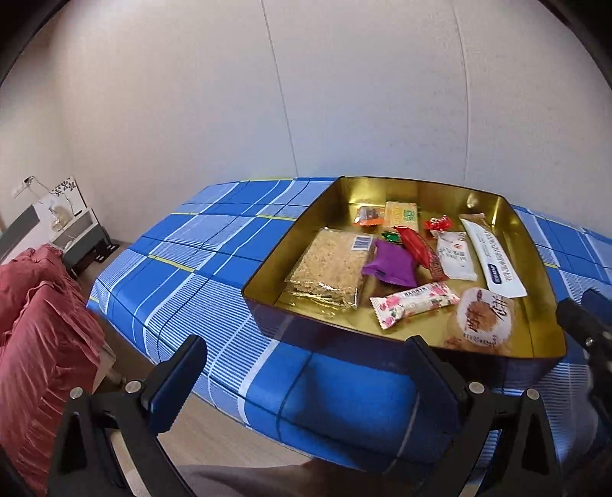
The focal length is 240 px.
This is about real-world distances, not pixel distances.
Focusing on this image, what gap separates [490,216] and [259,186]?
485mm

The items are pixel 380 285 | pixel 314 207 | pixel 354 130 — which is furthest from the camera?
pixel 354 130

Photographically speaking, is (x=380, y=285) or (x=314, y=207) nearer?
(x=380, y=285)

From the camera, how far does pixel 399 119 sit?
1.195ft

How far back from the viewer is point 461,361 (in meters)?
0.115

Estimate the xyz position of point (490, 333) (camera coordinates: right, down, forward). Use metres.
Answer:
(0.145, 0.052, 0.135)

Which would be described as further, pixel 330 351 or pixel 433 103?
pixel 433 103

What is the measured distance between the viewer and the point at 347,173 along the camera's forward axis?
49.2 cm

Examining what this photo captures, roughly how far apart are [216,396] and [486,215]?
425 millimetres

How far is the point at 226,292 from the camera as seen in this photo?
268 mm

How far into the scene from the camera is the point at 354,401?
0.150 metres

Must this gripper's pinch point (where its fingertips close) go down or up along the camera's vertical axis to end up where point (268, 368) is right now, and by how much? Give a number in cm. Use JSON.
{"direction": "down", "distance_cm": 5.1}

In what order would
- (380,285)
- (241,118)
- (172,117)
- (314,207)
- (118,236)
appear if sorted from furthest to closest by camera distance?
1. (118,236)
2. (172,117)
3. (241,118)
4. (314,207)
5. (380,285)

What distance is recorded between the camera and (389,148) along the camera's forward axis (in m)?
0.415

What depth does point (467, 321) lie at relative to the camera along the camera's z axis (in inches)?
5.89

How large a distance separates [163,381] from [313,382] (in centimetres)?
12.7

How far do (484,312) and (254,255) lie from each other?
0.905 feet

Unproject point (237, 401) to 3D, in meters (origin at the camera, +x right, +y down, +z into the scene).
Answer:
(-0.058, 0.115, 0.172)

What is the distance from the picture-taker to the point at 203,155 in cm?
61.9

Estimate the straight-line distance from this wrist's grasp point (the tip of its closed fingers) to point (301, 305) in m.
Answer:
0.102

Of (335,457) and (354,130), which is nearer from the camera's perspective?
(335,457)

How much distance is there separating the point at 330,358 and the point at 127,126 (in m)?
1.131

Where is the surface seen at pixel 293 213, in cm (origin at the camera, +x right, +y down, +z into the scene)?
(-1.9, -8.9, 39.1)

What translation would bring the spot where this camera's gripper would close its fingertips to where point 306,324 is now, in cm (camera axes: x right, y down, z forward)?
(0.1, 0.5, 3.1)

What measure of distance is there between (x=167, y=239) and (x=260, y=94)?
38.9 cm

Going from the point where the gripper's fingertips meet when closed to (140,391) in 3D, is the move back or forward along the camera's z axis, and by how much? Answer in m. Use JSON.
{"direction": "back", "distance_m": 0.073}

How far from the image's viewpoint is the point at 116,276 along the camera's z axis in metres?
0.354
